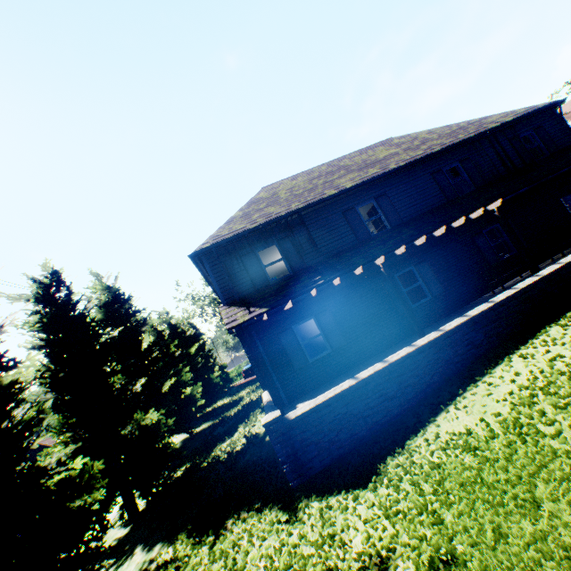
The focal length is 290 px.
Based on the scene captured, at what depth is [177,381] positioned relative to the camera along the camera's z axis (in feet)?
59.1

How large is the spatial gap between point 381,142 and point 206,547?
73.2 ft

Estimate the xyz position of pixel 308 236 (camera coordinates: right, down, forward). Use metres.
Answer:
(0.99, -2.12, 12.42)

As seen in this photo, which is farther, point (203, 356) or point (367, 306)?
point (203, 356)

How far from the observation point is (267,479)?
722 cm

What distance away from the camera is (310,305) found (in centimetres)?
1171

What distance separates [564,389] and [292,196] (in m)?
12.3

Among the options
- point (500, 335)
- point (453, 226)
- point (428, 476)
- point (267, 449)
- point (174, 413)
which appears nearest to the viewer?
point (428, 476)

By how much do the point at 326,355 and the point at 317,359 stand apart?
0.39 meters

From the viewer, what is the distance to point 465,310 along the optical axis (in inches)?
453

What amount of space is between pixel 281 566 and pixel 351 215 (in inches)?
459

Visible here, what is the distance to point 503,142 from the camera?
48.0ft

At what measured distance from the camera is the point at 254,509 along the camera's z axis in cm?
626

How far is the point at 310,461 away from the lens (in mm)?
5883

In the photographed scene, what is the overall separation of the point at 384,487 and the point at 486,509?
1609 mm

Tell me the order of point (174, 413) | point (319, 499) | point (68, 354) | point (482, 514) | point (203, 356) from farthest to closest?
point (203, 356) > point (174, 413) > point (68, 354) > point (319, 499) > point (482, 514)

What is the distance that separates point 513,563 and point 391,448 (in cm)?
283

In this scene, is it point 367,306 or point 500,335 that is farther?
point 367,306

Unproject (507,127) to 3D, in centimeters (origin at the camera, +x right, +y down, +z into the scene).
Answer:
(1147, -819, 1477)

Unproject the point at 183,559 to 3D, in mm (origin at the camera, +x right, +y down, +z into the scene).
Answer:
(-2256, 6058, 6305)

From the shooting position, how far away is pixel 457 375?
6383mm

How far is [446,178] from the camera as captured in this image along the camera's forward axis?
13750 mm

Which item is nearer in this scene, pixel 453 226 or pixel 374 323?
pixel 453 226
